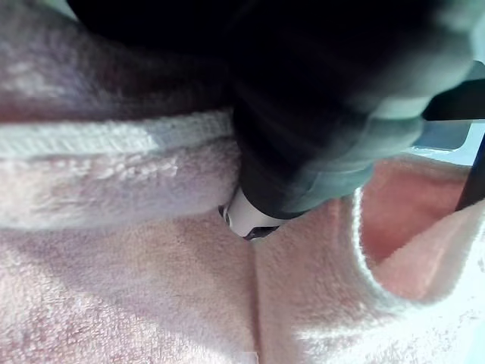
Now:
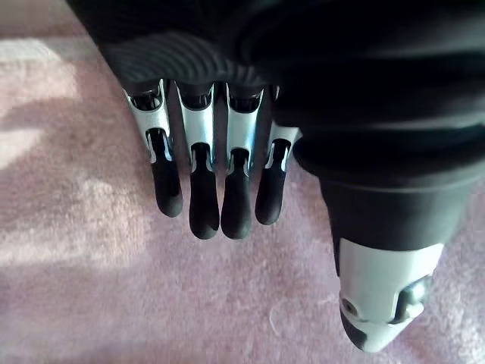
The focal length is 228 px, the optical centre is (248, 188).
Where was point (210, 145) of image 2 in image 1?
moved
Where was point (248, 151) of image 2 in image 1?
moved
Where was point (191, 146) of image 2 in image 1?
moved
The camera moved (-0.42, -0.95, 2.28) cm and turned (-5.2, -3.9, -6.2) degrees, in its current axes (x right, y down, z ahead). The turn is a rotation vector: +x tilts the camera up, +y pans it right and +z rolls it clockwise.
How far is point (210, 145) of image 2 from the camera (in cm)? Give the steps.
Same point in image 1: it moved, so can't triangulate
Estimated depth: about 12.4 cm
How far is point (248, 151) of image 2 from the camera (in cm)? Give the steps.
Same point in image 1: it moved, so can't triangulate
Estimated depth: about 12.3 cm
